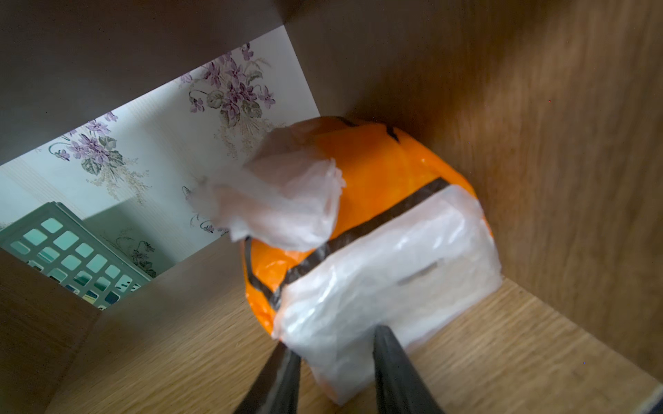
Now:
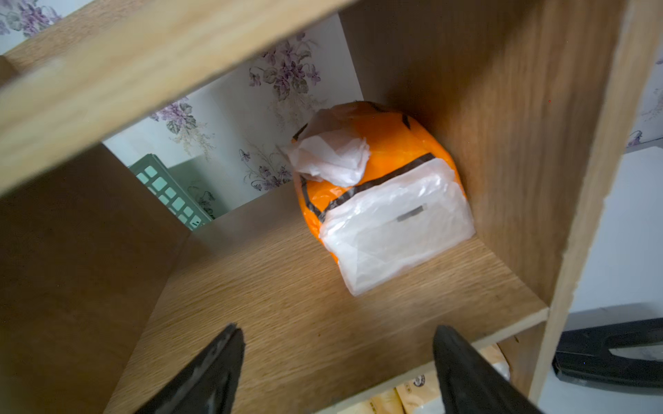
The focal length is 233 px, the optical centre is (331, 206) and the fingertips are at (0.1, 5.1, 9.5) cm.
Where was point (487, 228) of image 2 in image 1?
[527, 265]
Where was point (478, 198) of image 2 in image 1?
[511, 225]
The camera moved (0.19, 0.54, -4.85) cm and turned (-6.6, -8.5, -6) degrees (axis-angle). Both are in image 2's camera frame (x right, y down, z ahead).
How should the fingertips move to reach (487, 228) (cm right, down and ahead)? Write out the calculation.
Same point in image 1: (527, 265)
Lens distortion: small
Without the rotation = (527, 265) rotated by (6.6, 8.5, 6) degrees = (580, 268)
Disparity in x = 580 - 487 = 93 px
Pixels from centre = 580 - 331 = 249 px
Depth = (focal length × move right - pixels from centre × move ahead) / disparity = (233 × 0.19 - 249 × (-4.85)) / 93 = (44.27 - (-1207.65)) / 93 = 1251.92 / 93 = 13.5 cm
Right of the camera = (x - centre x) × depth / focal length = (487 - 331) × 13.5 / 233 = 9.0 cm
Down from the camera = (y - centre y) × depth / focal length = (228 - 206) × 13.5 / 233 = 1.3 cm
Offset = (right, down, depth) - fingertips = (9.0, 1.3, 13.5) - (0.1, 5.1, 9.5) = (8.9, -3.8, 4.0) cm
Between the fingers? no
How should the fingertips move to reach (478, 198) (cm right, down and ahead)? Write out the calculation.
Same point in image 1: (511, 225)
Lens distortion: small
Without the rotation = (511, 225) rotated by (6.6, 8.5, 6) degrees = (570, 222)
Disparity in x = 570 - 478 = 92 px
Pixels from centre = 570 - 331 = 239 px
Depth = (focal length × move right - pixels from centre × move ahead) / disparity = (233 × 0.19 - 239 × (-4.85)) / 92 = (44.27 - (-1159.15)) / 92 = 1203.42 / 92 = 13.1 cm
Right of the camera = (x - centre x) × depth / focal length = (478 - 331) × 13.1 / 233 = 8.3 cm
Down from the camera = (y - centre y) × depth / focal length = (198 - 206) × 13.1 / 233 = -0.4 cm
Offset = (right, down, depth) - fingertips = (8.3, -0.4, 13.1) - (0.1, 5.1, 9.5) = (8.2, -5.5, 3.6) cm
Between the fingers? no
